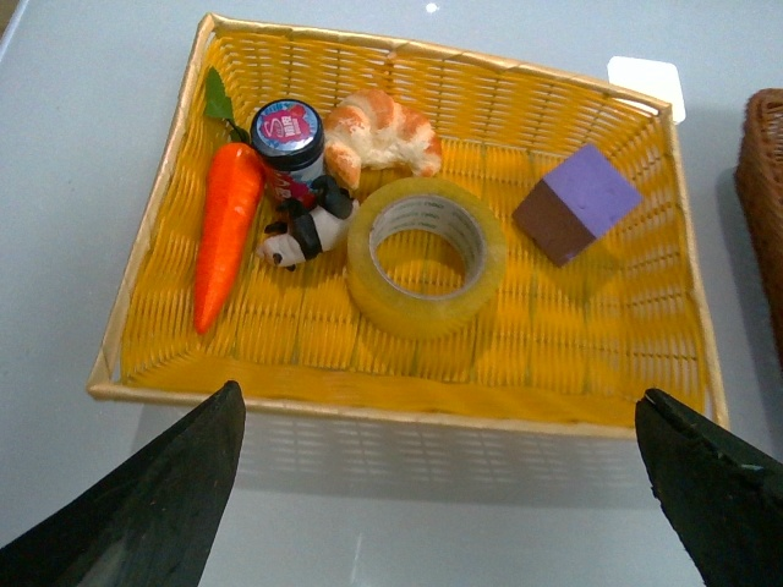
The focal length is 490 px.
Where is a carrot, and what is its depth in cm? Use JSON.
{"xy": [229, 234], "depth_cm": 33.6}
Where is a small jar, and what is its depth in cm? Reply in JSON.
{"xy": [288, 136], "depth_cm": 30.7}
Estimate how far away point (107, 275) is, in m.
0.356
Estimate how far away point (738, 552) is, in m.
0.073
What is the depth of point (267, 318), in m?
0.348
